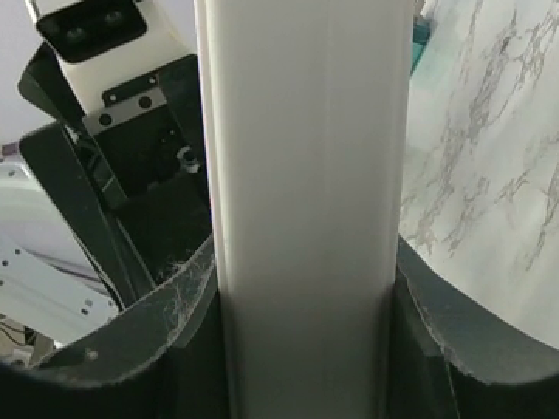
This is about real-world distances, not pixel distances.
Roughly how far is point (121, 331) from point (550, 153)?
0.197 metres

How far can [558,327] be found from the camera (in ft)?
0.649

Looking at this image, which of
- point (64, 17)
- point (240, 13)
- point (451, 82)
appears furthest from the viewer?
point (451, 82)

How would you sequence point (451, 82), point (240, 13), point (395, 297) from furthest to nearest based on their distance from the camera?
point (451, 82)
point (395, 297)
point (240, 13)

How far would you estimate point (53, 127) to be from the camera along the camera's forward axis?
0.887ft

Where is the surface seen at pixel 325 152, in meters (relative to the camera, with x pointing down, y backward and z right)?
(-0.008, -0.088, 0.007)

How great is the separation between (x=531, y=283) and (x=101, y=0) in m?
0.208

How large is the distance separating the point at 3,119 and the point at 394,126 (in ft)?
2.937

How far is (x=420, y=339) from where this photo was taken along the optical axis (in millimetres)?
82

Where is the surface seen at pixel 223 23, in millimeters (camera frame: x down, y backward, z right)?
(-25, -80, -7)

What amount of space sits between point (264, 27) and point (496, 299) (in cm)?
19.4

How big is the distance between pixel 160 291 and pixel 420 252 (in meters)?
0.247

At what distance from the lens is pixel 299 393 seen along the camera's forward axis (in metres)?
0.109

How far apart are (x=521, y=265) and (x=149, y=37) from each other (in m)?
0.193

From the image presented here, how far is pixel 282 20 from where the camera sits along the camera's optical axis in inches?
3.12

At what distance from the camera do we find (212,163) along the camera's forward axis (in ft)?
0.299

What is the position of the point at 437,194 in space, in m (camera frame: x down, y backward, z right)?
(-0.009, -0.332, 0.088)

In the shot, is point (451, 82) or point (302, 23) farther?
point (451, 82)

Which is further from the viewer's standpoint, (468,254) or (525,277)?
(468,254)

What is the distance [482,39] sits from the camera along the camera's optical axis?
13.09 inches

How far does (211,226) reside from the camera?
0.313 meters

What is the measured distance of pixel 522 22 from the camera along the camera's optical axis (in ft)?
0.942

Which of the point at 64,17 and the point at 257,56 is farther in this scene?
the point at 64,17
